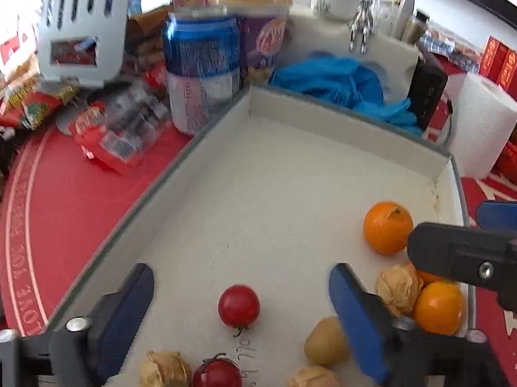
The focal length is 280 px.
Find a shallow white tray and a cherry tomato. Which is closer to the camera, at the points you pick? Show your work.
Shallow white tray: pixel (293, 167), depth ~ 22.2 cm
Cherry tomato: pixel (239, 306), depth ~ 12.9 cm
Comparison: 12.9 < 22.2
Closer to the camera: cherry tomato
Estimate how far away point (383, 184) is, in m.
0.21
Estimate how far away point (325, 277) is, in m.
0.16
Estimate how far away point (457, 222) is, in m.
0.16
